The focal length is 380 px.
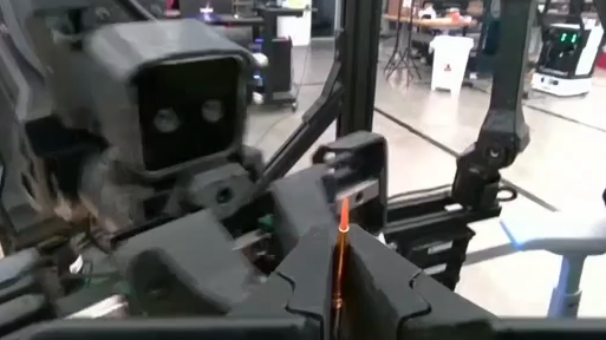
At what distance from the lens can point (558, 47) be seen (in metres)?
4.57

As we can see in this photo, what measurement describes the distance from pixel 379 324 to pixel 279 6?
12.852 ft

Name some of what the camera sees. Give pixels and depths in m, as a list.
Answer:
- brush (340, 257): 0.097 m

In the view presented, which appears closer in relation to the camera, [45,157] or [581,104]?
[45,157]

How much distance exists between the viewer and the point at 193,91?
13.7 cm

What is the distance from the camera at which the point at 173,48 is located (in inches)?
5.16

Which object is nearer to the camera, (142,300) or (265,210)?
(142,300)

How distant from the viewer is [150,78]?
126 mm

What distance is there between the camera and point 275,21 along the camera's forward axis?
3.68 m

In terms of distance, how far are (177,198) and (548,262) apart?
214.2cm

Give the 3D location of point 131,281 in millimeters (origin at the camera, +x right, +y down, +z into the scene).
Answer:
(-49, 32, 107)

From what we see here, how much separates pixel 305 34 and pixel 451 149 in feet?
7.44

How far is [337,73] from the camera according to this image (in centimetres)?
43.3

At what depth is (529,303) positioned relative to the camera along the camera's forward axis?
1.59 meters

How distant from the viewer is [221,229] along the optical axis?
0.393 ft

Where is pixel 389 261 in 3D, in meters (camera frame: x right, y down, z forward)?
(0.018, 0.019, 0.080)

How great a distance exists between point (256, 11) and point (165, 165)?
386.5 cm
